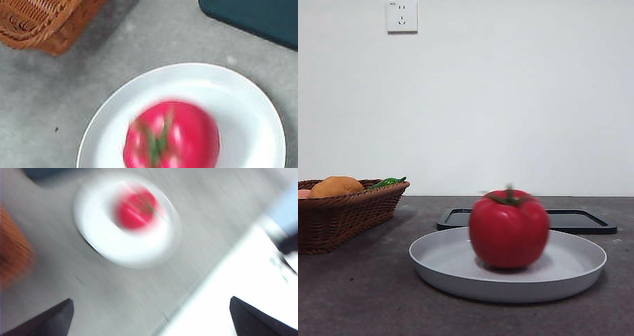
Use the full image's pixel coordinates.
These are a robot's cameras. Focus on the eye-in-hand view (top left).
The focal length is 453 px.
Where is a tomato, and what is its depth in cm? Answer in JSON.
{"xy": [170, 147], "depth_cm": 34.6}
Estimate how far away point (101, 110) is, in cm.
43.7
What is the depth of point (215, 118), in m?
0.411
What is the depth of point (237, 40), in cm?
44.3
